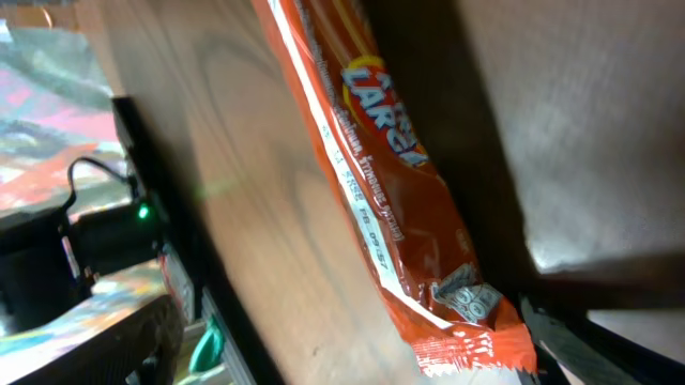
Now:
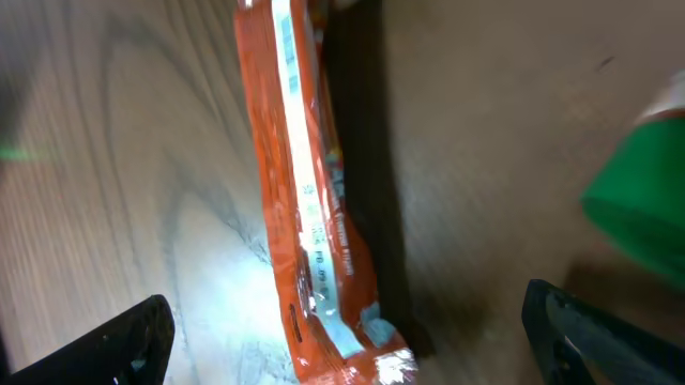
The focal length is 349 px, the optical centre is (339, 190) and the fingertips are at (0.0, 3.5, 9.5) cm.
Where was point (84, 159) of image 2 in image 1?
[231, 176]
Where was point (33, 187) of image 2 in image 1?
[221, 212]
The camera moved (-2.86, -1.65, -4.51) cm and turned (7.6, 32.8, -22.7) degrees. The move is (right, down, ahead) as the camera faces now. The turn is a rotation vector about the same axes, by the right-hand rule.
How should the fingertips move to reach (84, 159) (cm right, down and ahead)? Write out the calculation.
In image 1: (231, 176)
Lens distortion: small
Corrected for the turn = (231, 176) rotated by (-7.6, -32.8, 22.7) degrees = (-54, 115)
Disparity in x = -54 - 84 = -138 px
Pixels from centre = -54 - 339 = -393 px
Depth = (focal length · move right - pixels from centre · move ahead) / disparity = (349 · (-2.86) - (-393) · (-4.51)) / (-138) = (-998.14 - 1772.43) / (-138) = -2770.57 / (-138) = 20.1 cm
Right of the camera ≈ -14.9 cm
Down from the camera ≈ -1.8 cm
Offset = (right, down, depth) - fingertips = (-14.9, -1.8, 20.1) - (0.0, 3.5, 9.5) = (-14.9, -5.3, 10.6) cm
Would closing now pinch that exact spot? no
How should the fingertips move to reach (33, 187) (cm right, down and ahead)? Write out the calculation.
In image 1: (221, 212)
Lens distortion: small
Corrected for the turn = (221, 212) rotated by (-7.6, -32.8, 22.7) degrees = (-107, 155)
Disparity in x = -107 - 33 = -140 px
Pixels from centre = -107 - 339 = -446 px
Depth = (focal length · move right - pixels from centre · move ahead) / disparity = (349 · (-2.86) - (-446) · (-4.51)) / (-140) = (-998.14 - 2011.46) / (-140) = -3009.6 / (-140) = 21.5 cm
Right of the camera ≈ -19.1 cm
Down from the camera ≈ -0.2 cm
Offset = (right, down, depth) - fingertips = (-19.1, -0.2, 21.5) - (0.0, 3.5, 9.5) = (-19.1, -3.7, 12.0) cm
Would closing now pinch that exact spot? no
